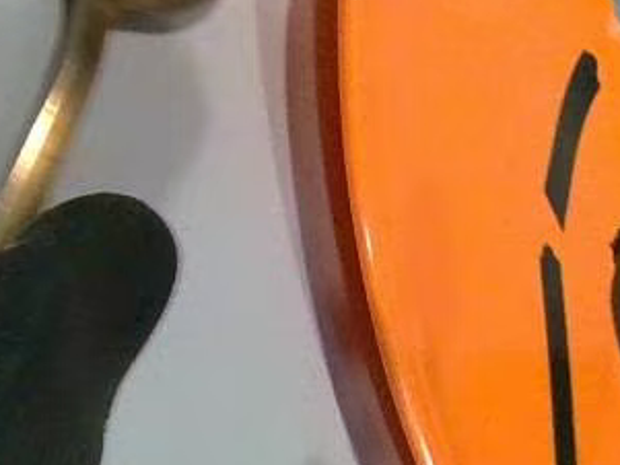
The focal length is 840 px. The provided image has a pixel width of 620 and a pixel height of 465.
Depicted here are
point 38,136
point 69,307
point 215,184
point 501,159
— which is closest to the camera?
point 69,307

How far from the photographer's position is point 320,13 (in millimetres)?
173

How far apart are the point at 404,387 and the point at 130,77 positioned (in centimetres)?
7.0

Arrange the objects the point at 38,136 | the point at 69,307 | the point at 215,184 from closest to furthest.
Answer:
the point at 69,307 < the point at 38,136 < the point at 215,184

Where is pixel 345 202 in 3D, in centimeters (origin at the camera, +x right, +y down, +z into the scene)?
(0.7, -0.6, 17.1)

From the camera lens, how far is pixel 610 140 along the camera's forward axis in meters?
0.30

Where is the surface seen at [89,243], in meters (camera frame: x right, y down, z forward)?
(-0.023, 0.001, 0.089)

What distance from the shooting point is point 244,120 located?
5.88 inches

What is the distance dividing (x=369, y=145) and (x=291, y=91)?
2.1cm

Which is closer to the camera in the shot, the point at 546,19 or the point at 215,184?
the point at 215,184

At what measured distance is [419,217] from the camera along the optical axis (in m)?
0.18

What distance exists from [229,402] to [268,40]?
0.220ft

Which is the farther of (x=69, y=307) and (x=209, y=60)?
(x=209, y=60)

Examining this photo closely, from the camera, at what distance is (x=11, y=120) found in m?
0.11

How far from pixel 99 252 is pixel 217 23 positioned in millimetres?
70

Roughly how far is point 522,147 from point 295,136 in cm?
10.2

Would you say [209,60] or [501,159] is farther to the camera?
[501,159]

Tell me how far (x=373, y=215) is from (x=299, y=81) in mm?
33

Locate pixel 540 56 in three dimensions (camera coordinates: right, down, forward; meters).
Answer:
(0.073, -0.056, 0.262)

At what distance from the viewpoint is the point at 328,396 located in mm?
161

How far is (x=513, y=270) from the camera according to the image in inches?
8.83

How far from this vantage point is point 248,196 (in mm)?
148

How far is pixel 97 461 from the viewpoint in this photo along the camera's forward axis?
8.7 cm
